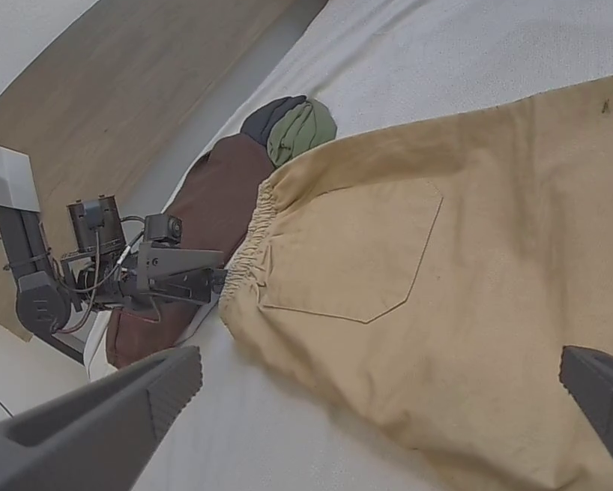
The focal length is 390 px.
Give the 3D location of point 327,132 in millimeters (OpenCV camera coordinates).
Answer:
(26, -147, 497)

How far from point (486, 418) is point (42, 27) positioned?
1.18 metres

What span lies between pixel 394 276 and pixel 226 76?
98.7 centimetres

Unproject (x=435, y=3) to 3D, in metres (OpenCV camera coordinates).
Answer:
(0.195, -0.376, 0.508)

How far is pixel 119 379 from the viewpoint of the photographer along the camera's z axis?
3.19 inches

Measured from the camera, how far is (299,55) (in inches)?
35.11

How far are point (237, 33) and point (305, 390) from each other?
1.06m

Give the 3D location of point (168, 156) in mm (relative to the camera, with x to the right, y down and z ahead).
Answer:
(-367, -222, 999)

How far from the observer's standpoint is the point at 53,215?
33.65 inches

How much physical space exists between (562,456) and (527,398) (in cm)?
3.2

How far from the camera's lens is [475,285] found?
0.724ft

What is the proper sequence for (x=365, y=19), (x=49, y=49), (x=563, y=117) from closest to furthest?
(x=563, y=117) < (x=365, y=19) < (x=49, y=49)

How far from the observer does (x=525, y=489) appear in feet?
0.41

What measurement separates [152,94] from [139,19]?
217 mm

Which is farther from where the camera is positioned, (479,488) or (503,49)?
(503,49)

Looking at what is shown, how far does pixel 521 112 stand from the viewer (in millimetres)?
230

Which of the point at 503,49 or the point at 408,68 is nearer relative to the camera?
the point at 503,49

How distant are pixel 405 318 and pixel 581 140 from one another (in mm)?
154

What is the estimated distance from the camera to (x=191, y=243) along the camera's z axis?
1.762ft

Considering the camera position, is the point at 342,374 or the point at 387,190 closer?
the point at 342,374

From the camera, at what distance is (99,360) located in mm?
736

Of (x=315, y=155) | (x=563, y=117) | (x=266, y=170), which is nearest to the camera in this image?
(x=563, y=117)

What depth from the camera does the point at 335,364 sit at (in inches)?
9.06
